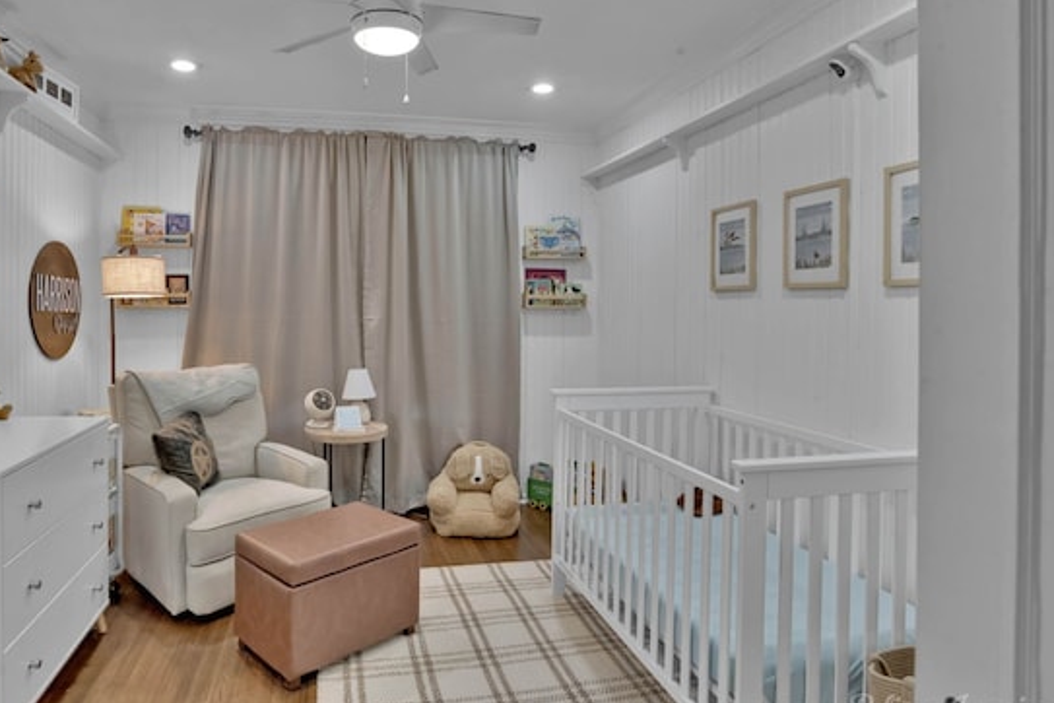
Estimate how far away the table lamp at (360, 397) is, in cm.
371.1
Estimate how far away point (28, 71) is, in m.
2.627
